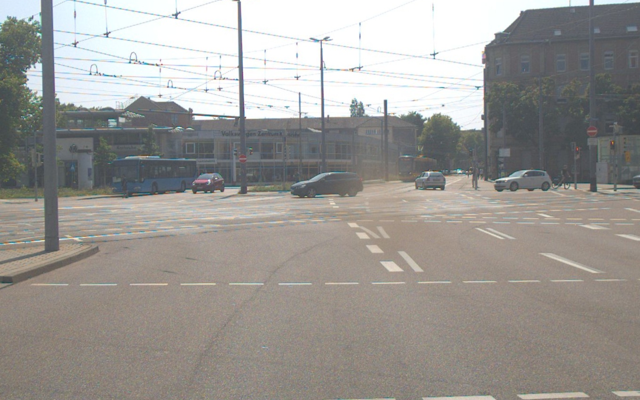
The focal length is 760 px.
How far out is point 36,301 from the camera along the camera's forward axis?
359 inches

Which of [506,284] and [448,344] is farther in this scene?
[506,284]

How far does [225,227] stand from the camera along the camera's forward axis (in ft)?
70.2

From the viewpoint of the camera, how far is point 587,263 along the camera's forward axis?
1390 cm

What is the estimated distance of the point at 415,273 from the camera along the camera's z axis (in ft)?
40.7

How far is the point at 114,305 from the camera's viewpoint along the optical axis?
9109 millimetres

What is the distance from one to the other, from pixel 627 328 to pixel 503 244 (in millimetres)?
9346

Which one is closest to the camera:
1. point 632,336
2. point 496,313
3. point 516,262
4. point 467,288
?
point 632,336

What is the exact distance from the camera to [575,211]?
2840 cm

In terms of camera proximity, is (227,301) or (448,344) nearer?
(448,344)

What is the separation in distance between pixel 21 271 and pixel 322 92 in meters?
66.9

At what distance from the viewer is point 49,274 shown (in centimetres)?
1173

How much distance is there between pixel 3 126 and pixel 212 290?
66.6m

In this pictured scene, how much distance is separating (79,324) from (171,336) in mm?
1197

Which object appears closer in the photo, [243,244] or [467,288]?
[467,288]

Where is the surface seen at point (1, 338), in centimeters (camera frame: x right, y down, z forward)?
(-300, 125, 712)

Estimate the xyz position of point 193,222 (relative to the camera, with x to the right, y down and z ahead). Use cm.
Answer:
(-399, 68, 2391)

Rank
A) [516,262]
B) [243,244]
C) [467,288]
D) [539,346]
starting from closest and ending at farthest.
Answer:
[539,346] < [467,288] < [516,262] < [243,244]

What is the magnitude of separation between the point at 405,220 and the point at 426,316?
606 inches

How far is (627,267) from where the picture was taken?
44.0 feet

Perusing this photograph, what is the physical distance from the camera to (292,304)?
9.29 metres

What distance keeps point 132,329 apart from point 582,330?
14.8 feet

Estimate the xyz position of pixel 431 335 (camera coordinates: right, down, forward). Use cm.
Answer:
(108, 126, 751)
